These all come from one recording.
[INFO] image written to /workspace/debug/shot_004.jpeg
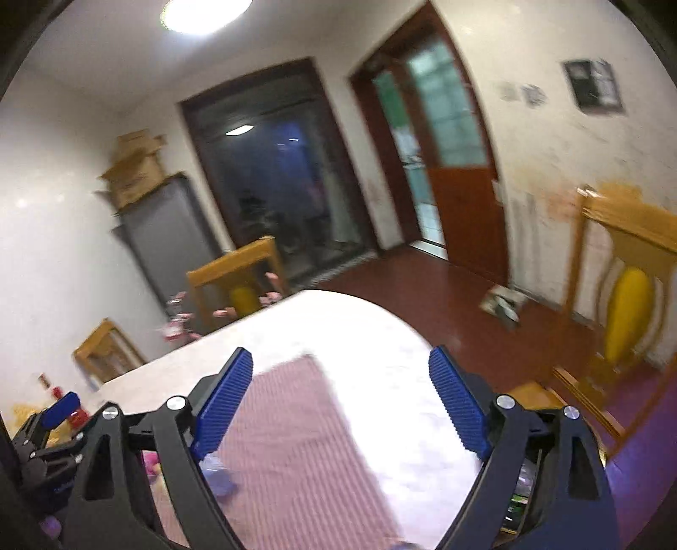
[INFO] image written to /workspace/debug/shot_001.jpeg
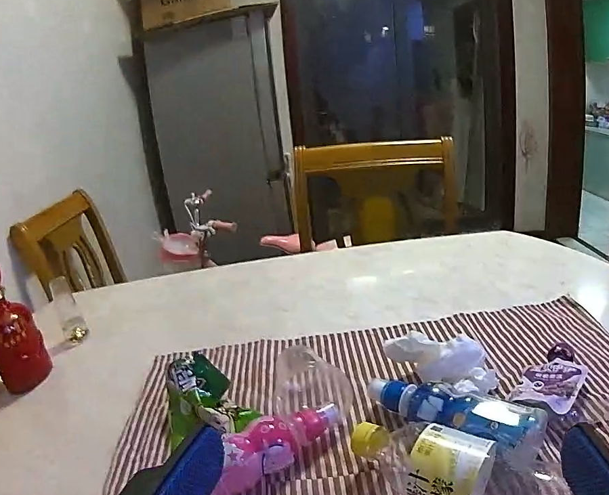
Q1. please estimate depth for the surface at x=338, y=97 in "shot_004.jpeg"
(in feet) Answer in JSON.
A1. {"result_ft": 7.6}

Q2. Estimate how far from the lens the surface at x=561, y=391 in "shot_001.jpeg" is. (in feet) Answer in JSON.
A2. {"result_ft": 1.1}

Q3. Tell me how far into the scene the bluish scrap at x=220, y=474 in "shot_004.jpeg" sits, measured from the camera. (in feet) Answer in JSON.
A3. {"result_ft": 0.9}

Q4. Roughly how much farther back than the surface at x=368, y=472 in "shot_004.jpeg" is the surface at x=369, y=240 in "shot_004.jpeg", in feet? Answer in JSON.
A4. {"result_ft": 9.1}

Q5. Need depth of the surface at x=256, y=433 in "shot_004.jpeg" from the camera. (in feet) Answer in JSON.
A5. {"result_ft": 1.2}

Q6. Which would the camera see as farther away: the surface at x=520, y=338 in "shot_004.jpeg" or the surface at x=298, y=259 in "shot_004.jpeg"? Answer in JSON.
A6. {"result": "surface at x=298, y=259 in \"shot_004.jpeg\""}

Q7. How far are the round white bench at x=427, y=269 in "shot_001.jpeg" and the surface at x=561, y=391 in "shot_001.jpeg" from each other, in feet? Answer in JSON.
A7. {"result_ft": 1.2}

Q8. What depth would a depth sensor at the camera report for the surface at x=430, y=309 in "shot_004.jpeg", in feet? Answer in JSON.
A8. {"result_ft": 5.9}

